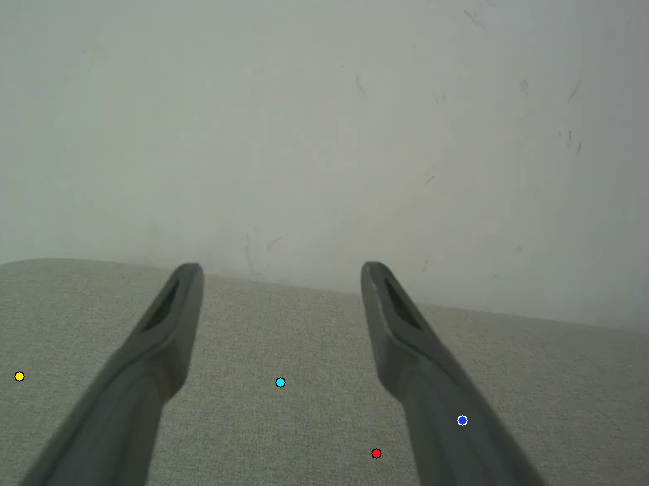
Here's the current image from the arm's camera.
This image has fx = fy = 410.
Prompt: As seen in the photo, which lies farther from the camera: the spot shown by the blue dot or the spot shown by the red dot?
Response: the spot shown by the red dot

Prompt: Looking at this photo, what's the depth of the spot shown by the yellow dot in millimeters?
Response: 285 millimetres

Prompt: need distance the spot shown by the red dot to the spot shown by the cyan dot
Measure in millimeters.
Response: 85 millimetres

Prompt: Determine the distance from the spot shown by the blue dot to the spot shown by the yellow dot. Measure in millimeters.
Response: 338 millimetres

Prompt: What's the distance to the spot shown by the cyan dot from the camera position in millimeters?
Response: 318 millimetres

